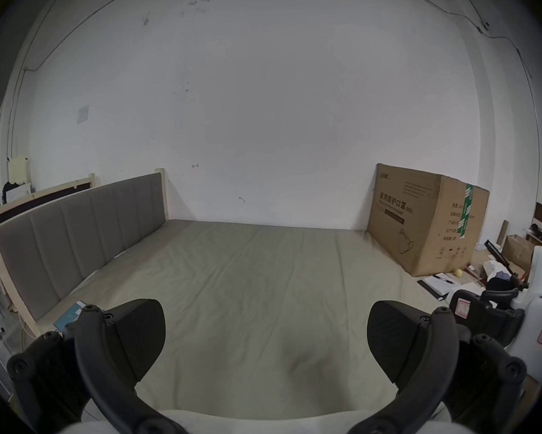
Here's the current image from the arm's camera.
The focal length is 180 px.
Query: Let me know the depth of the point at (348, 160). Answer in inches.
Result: 43.6in
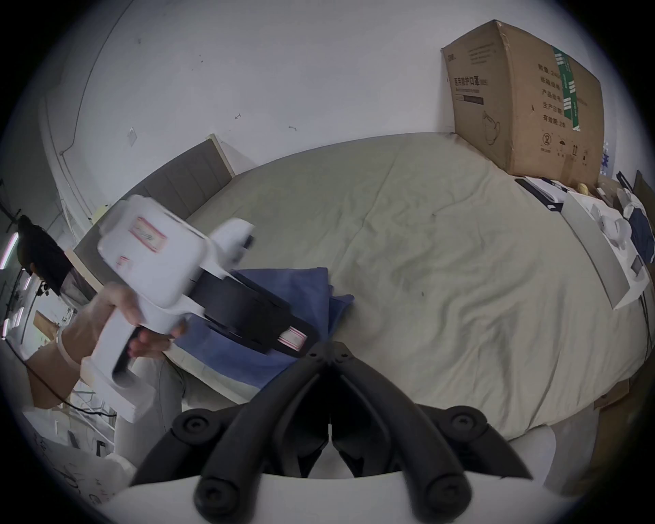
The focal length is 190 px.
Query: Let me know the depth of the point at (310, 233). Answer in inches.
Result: 15.6in
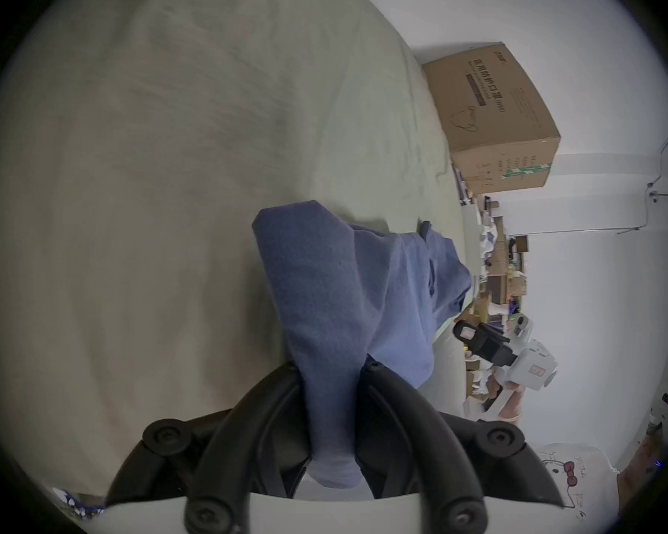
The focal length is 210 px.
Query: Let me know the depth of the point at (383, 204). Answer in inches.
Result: 10.0in
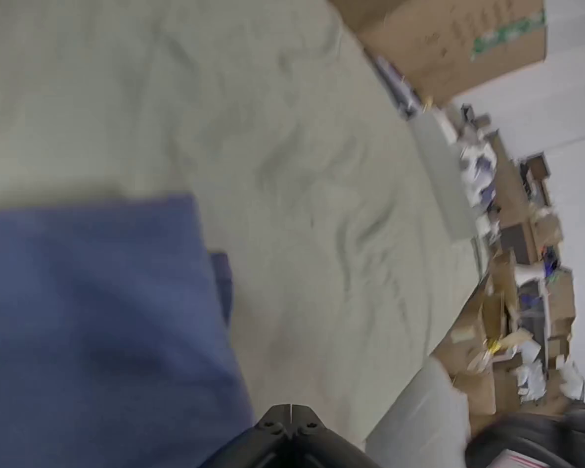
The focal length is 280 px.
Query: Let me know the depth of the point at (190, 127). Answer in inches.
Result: 6.3in
